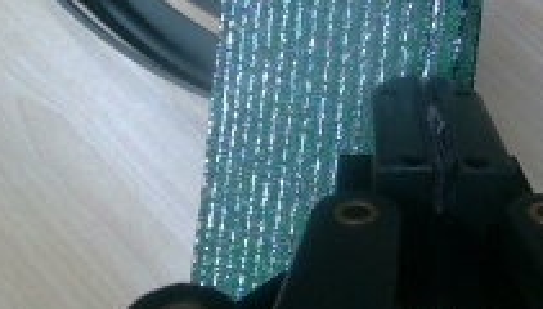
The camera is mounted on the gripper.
How far is the spot at pixel column 119, row 238 from where the picture was taken, in cm? -> approximately 29.4 cm
Depth estimate for the spot at pixel column 415, row 68, please. [cm] -> approximately 12.5 cm
Tell me the distance from the camera to the spot at pixel column 24, row 307. [cm] -> approximately 30.5 cm
Measured from the camera, is the spot at pixel column 6, row 119 farther than the spot at pixel column 322, row 119? Reply YES or NO. -> YES
Determine whether the spot at pixel column 335, row 9 is positioned at a distance of less than 34 cm from the camera. Reply YES or NO. -> YES
How far is the spot at pixel column 93, row 91 from where the picture was taken, in cm? -> approximately 29.5 cm
